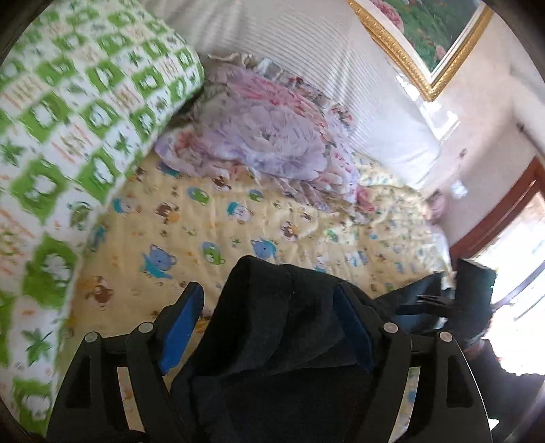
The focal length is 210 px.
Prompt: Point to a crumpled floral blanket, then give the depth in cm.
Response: (273, 136), 31.6 cm

